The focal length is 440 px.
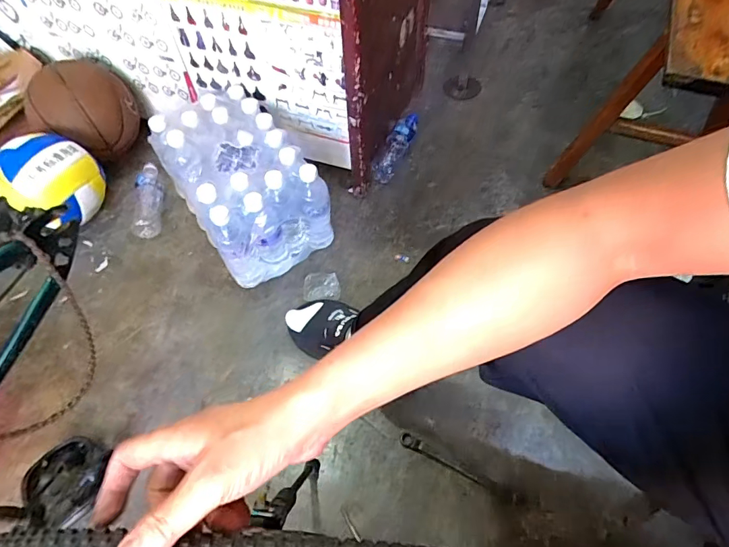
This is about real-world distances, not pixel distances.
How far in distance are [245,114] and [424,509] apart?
823mm

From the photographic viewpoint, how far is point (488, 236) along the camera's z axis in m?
0.312

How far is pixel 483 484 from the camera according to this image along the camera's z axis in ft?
2.374

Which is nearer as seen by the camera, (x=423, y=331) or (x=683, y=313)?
(x=423, y=331)

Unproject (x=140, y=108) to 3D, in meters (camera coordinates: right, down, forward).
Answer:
(-0.585, -0.430, 1.149)

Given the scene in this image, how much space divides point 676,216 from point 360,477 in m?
0.629

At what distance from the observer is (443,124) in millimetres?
1183

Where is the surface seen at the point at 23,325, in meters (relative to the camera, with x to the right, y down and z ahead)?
(-0.394, 0.060, 0.509)

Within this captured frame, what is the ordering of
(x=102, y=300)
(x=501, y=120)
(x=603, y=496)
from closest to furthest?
1. (x=603, y=496)
2. (x=102, y=300)
3. (x=501, y=120)

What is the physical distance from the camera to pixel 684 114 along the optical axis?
118.2cm

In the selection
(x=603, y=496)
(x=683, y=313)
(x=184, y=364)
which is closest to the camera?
(x=683, y=313)

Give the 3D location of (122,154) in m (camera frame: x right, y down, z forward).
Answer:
(-0.606, -0.298, 1.101)

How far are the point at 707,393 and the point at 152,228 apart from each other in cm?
101.8

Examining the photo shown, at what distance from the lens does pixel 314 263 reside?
3.142ft

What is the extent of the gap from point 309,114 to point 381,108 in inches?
9.59

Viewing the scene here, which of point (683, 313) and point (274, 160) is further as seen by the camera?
point (274, 160)

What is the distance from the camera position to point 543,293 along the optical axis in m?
0.289

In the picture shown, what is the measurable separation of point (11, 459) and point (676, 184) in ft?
3.258

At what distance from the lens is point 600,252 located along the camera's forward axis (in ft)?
0.928

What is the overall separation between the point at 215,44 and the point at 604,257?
0.908 m

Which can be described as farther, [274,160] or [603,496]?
[274,160]

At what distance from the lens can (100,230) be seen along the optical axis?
101.4 centimetres

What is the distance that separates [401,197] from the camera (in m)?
1.052
